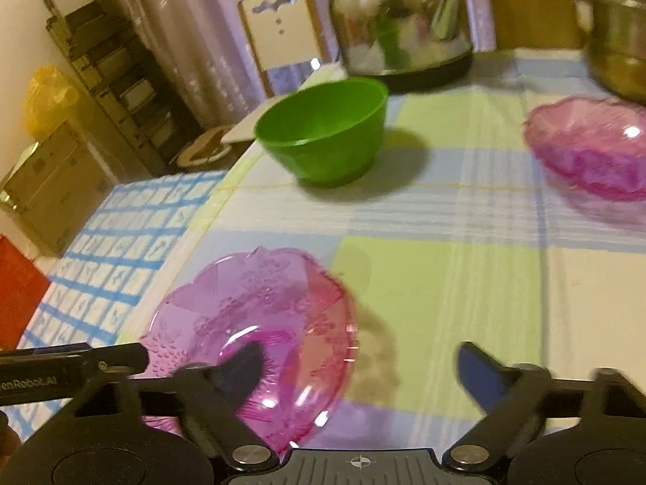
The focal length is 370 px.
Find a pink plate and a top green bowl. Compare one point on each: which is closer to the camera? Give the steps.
Pink plate: at (276, 299), depth ≈ 28.5 cm
Top green bowl: at (323, 150), depth ≈ 33.5 cm
Compare the depths: 28.5 < 33.5
Closer to the camera: pink plate
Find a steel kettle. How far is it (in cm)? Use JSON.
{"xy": [398, 9], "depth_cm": 42.3}
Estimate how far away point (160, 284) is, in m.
0.36
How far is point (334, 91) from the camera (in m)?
0.42
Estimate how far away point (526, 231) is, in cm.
28.6
